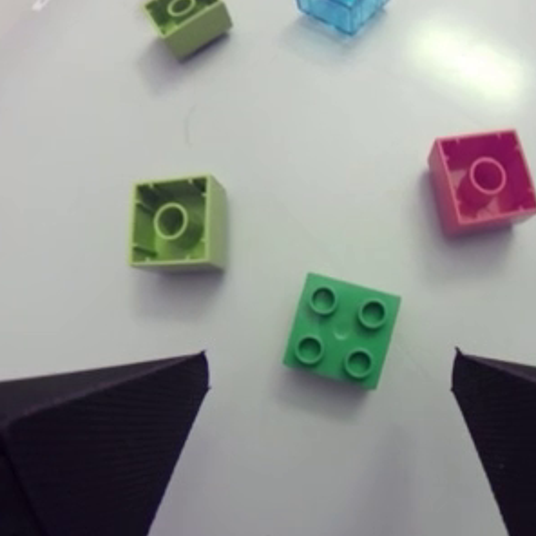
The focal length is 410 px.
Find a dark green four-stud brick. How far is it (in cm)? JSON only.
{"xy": [346, 330], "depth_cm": 12.9}
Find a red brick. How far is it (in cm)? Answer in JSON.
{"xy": [484, 178], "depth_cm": 13.7}
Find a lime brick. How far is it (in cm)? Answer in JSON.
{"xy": [174, 221], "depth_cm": 14.4}
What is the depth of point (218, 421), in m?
0.145
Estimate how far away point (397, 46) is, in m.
0.165
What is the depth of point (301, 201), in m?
0.156
